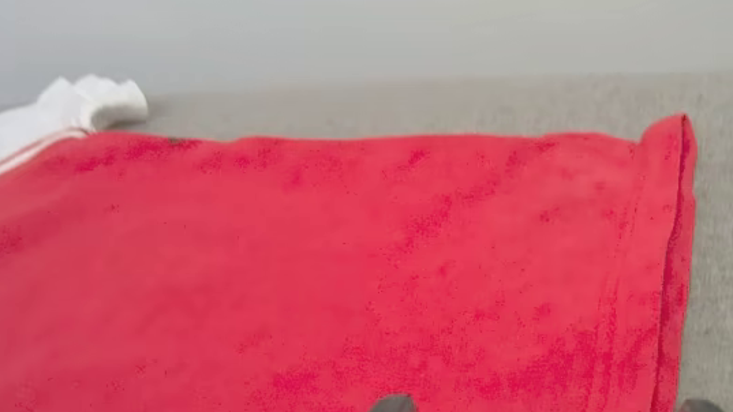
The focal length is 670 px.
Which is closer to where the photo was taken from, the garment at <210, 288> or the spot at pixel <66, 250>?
The garment at <210, 288> is closest.
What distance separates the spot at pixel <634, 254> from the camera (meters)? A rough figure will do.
0.19 meters.
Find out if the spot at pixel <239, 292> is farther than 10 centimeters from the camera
yes
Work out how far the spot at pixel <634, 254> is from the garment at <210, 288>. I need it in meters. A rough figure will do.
The distance is about 0.15 meters.
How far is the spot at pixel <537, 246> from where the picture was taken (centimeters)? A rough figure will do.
That's 21 centimeters.
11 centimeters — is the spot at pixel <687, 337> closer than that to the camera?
no
